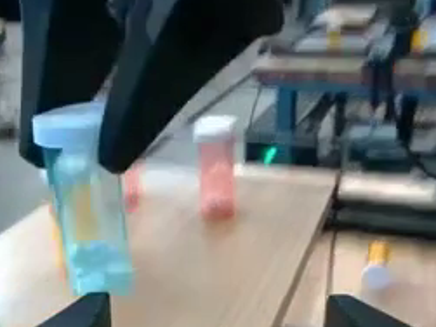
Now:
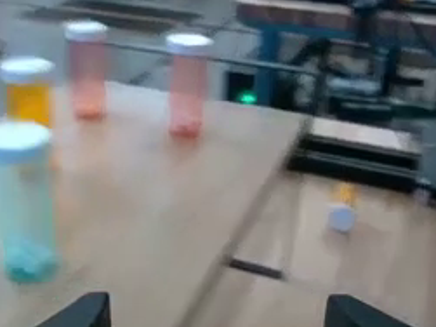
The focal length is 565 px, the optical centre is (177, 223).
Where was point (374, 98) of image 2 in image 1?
[395, 146]
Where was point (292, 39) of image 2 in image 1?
[308, 92]
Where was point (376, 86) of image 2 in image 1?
[395, 132]
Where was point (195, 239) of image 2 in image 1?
[241, 320]
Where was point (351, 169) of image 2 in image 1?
[383, 227]
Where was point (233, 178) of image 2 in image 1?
[271, 253]
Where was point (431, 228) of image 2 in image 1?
out of view
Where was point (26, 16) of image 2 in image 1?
hidden
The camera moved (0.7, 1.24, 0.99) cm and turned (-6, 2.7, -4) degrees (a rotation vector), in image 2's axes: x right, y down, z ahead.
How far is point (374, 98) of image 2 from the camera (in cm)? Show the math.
In image 1: (395, 146)
Lens distortion: small
With the camera's turn undone = (395, 146) rotated by (6, -2.7, 4) degrees = (376, 101)
Shift in y = 101 − 98 = 3 px, too small to triangulate
Estimated depth ≈ 274.4 cm
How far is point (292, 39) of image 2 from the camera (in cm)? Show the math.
In image 1: (308, 92)
Lens distortion: small
With the camera's turn undone = (308, 92) rotated by (6, -2.7, 4) degrees = (295, 38)
Shift in x = 295 − 292 = 3 px, too small to triangulate
Estimated depth ≈ 170.3 cm
